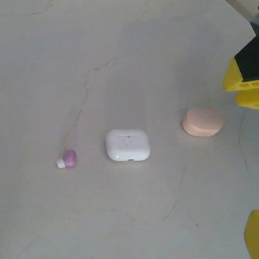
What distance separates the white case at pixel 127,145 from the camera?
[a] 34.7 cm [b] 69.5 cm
[a]

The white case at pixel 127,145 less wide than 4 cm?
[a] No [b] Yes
[a]

